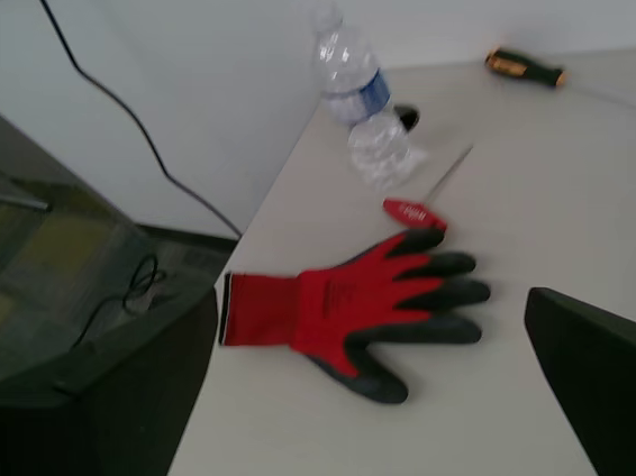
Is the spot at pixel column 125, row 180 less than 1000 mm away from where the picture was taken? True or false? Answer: false
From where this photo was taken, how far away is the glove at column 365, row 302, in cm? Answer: It's 39.9 cm away.
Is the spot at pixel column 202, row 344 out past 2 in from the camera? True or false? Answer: true
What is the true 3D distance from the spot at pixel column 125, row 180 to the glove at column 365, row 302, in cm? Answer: Somewhere around 126.3 cm.
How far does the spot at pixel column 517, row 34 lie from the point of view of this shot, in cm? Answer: The spot at pixel column 517, row 34 sits about 48.7 cm away.
